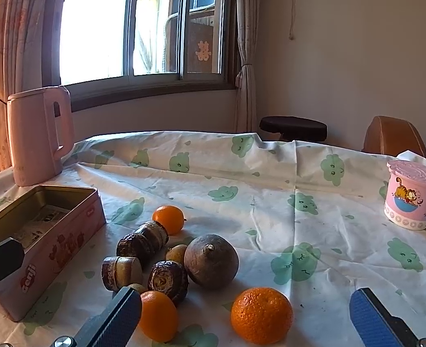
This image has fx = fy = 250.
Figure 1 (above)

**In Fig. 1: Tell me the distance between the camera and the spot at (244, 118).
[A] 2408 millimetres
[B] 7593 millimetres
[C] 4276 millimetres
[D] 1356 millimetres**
[A]

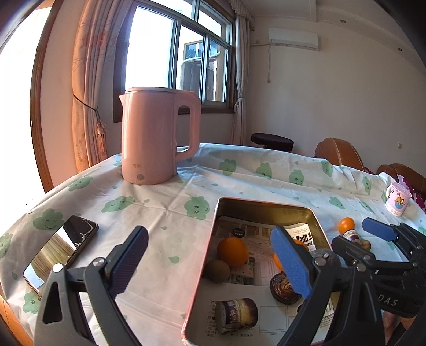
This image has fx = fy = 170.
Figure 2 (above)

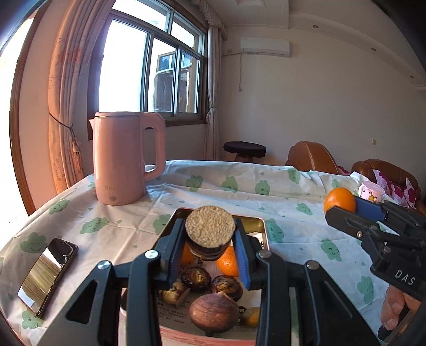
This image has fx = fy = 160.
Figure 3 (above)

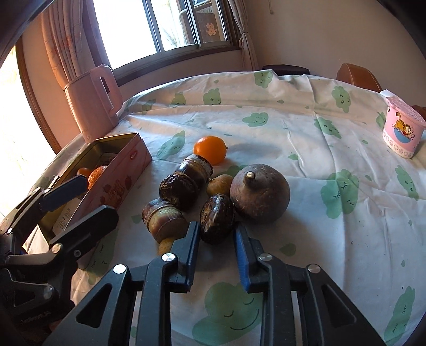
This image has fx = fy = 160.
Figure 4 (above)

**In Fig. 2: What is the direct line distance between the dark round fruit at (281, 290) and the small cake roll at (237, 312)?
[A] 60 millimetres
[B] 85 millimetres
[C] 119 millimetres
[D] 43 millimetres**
[A]

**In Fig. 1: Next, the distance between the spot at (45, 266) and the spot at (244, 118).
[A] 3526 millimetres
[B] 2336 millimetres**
[B]

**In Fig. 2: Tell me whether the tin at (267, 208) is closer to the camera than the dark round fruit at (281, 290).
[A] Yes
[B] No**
[B]

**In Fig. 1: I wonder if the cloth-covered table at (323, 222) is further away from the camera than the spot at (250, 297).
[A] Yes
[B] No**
[A]

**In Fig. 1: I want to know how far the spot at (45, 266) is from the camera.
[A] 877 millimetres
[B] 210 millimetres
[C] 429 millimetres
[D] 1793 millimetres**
[B]

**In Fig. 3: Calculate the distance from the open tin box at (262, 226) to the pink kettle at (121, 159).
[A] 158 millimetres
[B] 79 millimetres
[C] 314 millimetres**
[C]

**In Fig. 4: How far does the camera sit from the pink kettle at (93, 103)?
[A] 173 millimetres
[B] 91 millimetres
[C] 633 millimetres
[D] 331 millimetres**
[D]

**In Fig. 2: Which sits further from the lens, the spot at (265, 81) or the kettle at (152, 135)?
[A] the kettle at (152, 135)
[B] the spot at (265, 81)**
[B]

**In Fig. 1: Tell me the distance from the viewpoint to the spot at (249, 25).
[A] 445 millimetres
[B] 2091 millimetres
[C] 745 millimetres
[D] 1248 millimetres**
[B]

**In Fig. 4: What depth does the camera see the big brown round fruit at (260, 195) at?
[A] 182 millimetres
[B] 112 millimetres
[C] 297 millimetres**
[B]

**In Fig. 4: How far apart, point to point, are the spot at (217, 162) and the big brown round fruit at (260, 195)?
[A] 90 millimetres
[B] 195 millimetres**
[A]

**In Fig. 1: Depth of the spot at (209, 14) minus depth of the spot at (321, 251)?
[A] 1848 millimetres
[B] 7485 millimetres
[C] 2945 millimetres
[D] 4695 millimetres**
[A]

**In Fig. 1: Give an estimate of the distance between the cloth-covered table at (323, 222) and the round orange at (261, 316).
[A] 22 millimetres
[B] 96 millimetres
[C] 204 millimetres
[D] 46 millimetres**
[C]

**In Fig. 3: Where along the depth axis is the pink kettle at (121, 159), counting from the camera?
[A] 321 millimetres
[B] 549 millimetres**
[A]

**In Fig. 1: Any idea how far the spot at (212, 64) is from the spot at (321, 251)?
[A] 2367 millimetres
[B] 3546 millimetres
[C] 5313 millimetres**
[A]

